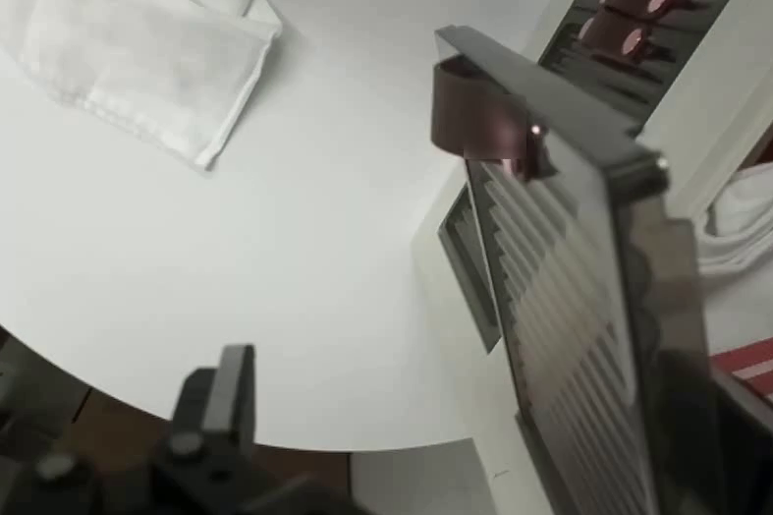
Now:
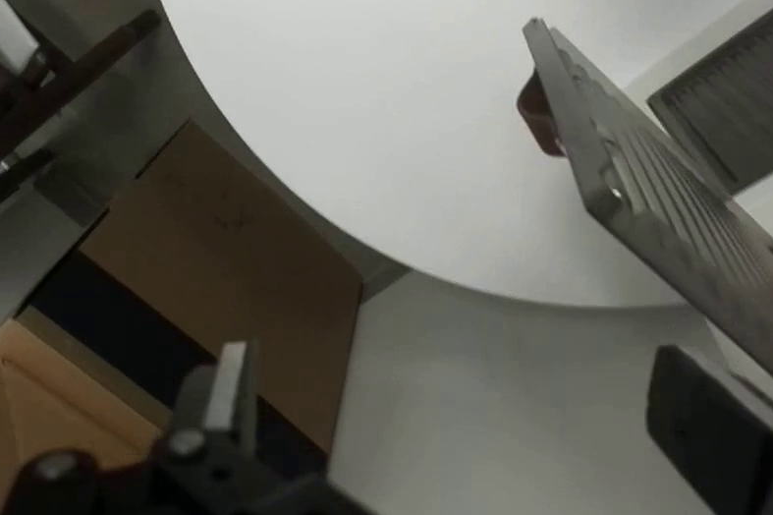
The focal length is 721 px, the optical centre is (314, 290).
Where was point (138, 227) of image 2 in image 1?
hidden
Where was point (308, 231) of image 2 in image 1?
hidden
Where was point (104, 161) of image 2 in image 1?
[56, 401]
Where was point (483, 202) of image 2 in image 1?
[351, 365]
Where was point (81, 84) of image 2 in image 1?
out of view
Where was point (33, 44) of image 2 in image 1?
out of view
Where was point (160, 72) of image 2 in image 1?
hidden
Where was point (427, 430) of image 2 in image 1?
out of view
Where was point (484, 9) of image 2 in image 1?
[260, 199]
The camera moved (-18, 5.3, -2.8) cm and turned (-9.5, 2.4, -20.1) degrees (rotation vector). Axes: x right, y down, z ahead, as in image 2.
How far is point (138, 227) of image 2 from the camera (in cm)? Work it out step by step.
Same point in image 1: hidden, so can't triangulate
Estimated depth ≈ 121.2 cm
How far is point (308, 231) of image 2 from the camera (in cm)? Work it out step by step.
Same point in image 1: hidden, so can't triangulate
Estimated depth ≈ 164.6 cm
